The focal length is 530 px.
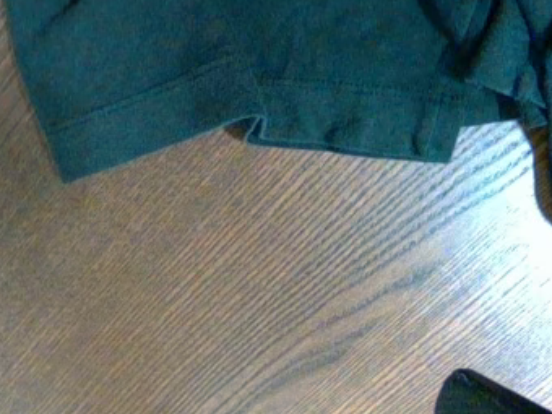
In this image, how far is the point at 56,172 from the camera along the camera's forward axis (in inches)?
8.42

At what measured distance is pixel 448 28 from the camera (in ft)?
0.656

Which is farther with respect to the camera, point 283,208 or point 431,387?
point 431,387

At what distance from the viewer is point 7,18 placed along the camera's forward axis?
19.8cm

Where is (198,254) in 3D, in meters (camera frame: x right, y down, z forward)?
(-0.034, 0.020, 0.224)

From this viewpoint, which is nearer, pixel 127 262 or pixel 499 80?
pixel 499 80

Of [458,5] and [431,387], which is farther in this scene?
[431,387]

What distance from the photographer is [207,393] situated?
0.239 meters

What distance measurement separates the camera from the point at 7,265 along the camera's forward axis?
0.222 meters

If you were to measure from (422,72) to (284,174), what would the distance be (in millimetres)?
64

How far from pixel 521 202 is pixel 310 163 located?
84mm

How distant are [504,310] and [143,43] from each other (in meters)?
0.183

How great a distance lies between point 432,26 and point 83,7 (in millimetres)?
131

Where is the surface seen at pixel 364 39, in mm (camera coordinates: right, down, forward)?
(32, -63, 204)

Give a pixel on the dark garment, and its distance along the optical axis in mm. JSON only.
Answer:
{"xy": [325, 7], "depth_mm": 201}

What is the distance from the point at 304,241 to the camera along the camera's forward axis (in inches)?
8.85

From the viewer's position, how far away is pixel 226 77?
19.6 cm

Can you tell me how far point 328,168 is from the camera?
0.218 meters
